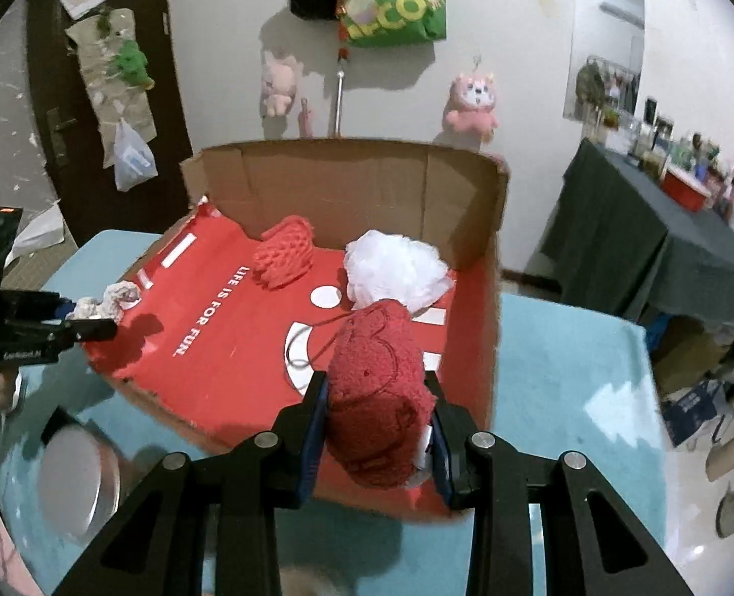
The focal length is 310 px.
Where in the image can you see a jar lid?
(79, 476)

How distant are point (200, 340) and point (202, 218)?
176 millimetres

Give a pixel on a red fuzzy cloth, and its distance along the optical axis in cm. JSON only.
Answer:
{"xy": [377, 382], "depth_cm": 9.6}

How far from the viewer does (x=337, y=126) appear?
40.31 inches

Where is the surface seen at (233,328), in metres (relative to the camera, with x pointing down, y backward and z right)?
(0.030, -0.291, -0.132)

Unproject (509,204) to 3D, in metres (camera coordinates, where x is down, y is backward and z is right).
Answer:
(-0.383, -1.141, 0.577)

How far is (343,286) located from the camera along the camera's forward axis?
1.079ft

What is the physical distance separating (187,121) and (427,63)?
4.139 ft

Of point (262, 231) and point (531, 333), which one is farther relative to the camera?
point (262, 231)

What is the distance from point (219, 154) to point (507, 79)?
100.5cm

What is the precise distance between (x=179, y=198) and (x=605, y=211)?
187.7cm

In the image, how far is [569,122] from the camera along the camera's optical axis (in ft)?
2.68

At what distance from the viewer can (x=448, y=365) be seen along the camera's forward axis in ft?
0.82

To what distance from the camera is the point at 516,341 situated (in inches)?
10.77

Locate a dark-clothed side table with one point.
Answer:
[643,251]

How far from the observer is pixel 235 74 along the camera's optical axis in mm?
1053

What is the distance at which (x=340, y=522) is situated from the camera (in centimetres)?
16.9

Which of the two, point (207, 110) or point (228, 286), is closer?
point (228, 286)

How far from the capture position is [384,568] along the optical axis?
14.4cm

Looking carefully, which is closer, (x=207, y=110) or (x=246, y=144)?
(x=246, y=144)
